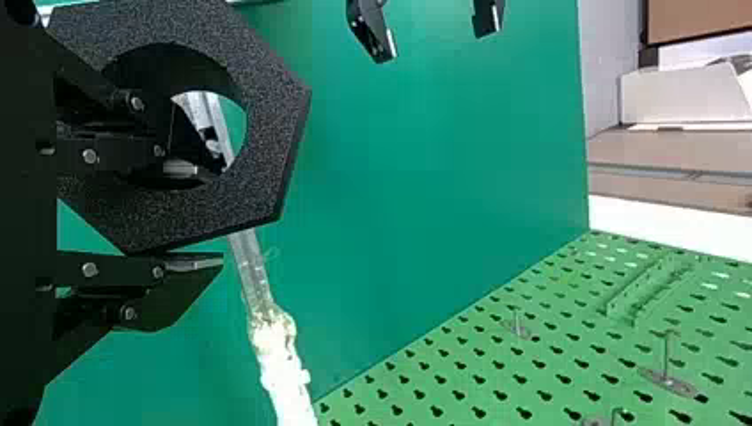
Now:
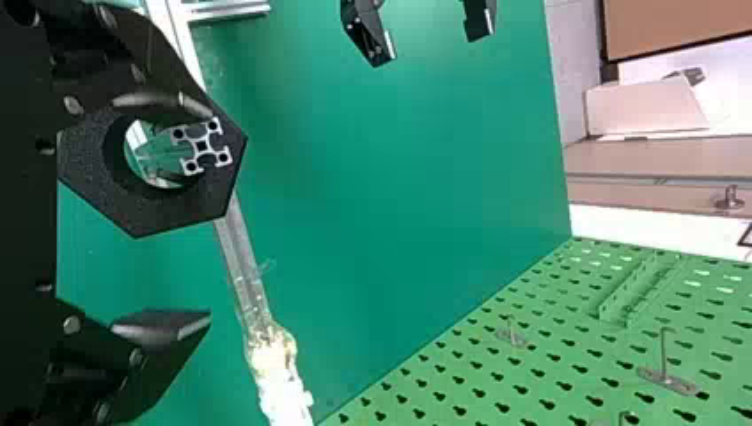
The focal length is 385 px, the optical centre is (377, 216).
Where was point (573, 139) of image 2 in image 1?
[603, 126]
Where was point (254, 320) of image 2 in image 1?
[256, 303]
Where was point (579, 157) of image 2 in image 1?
[608, 146]
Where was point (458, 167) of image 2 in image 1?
[474, 156]
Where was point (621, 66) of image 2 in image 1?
[662, 50]
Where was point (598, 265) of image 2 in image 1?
[613, 261]
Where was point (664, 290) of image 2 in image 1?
[677, 290]
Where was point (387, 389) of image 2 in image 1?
[391, 369]
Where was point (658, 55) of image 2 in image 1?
[705, 40]
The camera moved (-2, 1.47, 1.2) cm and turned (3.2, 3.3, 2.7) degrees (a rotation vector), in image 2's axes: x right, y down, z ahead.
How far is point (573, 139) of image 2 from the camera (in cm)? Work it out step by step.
Match in image 1: (603, 126)
Lens distortion: small
Without the rotation = (603, 126) rotated by (-3.2, -3.3, -2.7) degrees = (568, 141)
Disparity in x = 568 - 573 = -5 px, too small to triangulate
Depth ~ 246.5 cm
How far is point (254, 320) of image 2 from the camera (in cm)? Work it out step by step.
Match in image 1: (256, 303)
Lens distortion: small
Without the rotation = (256, 303) rotated by (-3.2, -3.3, -2.7) degrees = (234, 334)
Disparity in x = 234 - 254 = -20 px
Pixels from centre = 234 - 377 = -143 px
Depth = (focal length * move right - pixels from centre * move ahead) / disparity = (385 * (-2) - (-143) * 1.2) / (-20) = (-770 - (-171.6)) / (-20) = -598.4 / (-20) = 29.9 cm
